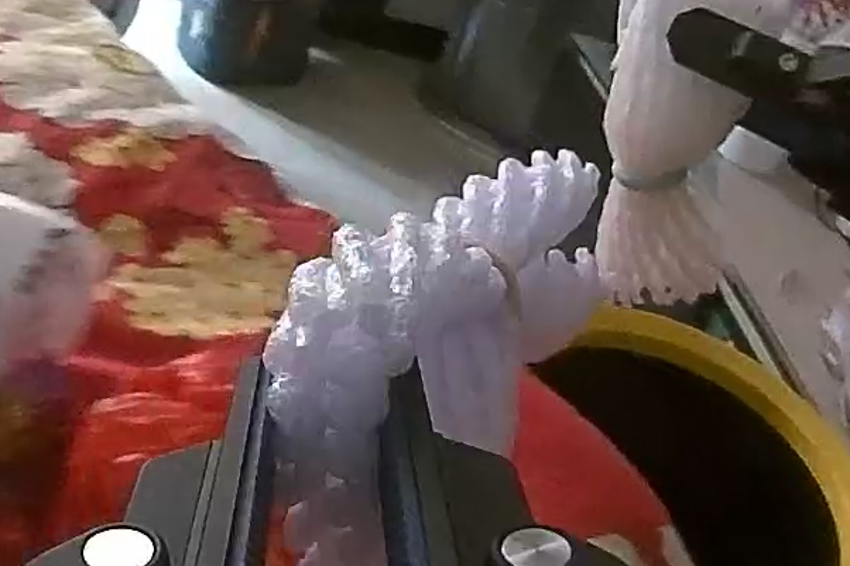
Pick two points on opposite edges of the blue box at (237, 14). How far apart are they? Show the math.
Physical span ≈ 30.7 cm
Edges: (180, 6), (317, 26)
Apparent span = √((317 − 180)² + (26 − 6)²) = 138 px
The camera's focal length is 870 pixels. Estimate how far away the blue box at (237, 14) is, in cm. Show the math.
Depth = focal length × physical span ÷ apparent span = 870 × 30.7 ÷ 138 = 193.5 cm
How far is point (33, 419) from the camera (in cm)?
21.5
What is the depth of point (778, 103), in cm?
22.2
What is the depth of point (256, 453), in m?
0.097
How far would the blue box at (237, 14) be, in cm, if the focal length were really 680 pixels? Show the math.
Depth = focal length × physical span ÷ apparent span = 680 × 30.7 ÷ 138 = 151.3 cm
